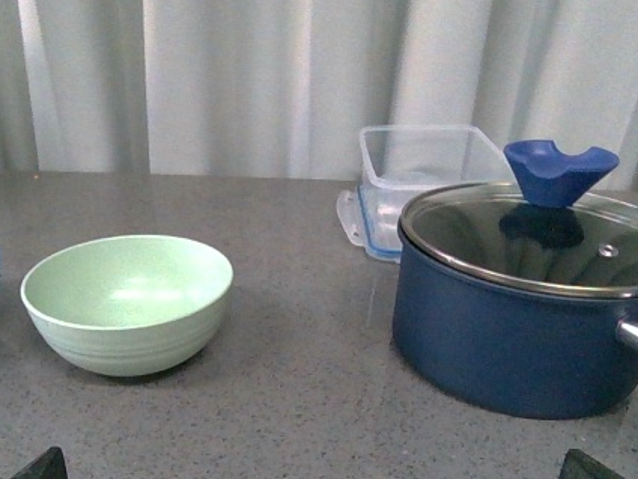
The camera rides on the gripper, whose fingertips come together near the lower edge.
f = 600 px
Projected onto the approach axis, the distance from the fingertips to the dark blue pot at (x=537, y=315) comes to 202 mm.
Relative to the gripper, the dark blue pot is on the right.
